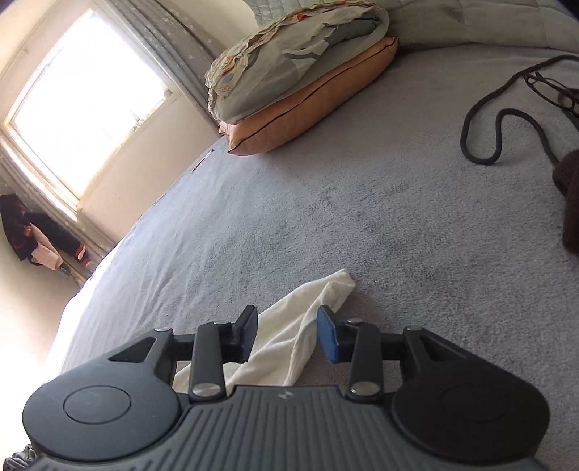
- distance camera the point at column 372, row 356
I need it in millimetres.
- 70 mm
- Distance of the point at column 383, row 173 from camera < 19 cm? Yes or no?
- no
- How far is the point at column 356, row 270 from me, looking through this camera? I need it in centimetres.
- 19.6 cm
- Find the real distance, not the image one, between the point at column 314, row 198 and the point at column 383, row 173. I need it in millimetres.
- 84 mm
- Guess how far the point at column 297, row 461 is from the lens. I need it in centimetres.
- 3.6 cm
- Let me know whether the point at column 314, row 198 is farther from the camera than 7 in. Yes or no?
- yes
